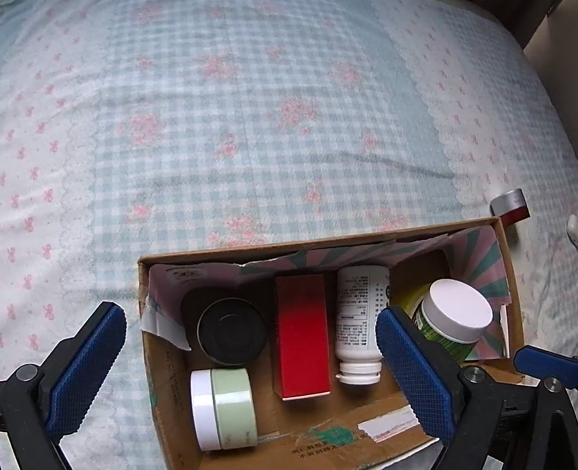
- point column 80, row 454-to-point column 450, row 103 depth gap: 20.8 centimeters
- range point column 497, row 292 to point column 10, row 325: 48.5 centimeters
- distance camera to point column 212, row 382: 21.1 centimeters
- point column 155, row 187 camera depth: 28.9 centimeters
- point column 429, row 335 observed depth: 24.8 centimeters
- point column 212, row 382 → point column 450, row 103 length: 47.3 centimeters
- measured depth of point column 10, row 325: 21.8 centimeters
